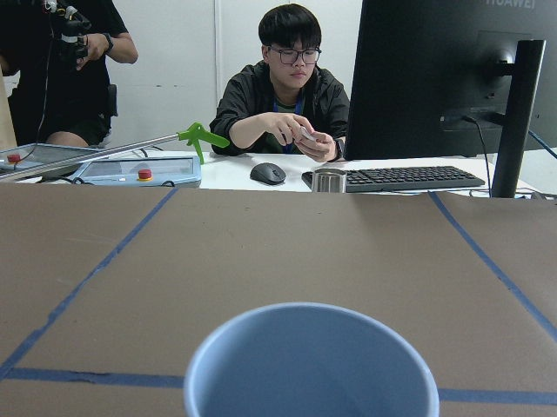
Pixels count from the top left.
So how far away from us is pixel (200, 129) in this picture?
About 1133 millimetres.
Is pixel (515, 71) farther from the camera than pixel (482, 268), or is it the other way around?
pixel (515, 71)
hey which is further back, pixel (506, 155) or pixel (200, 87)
Pixel (200, 87) is the more distant one.
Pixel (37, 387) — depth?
The depth is 258 millimetres.
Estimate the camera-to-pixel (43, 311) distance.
It's roughly 335 millimetres from the lens.
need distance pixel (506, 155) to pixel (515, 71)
approx 138 millimetres
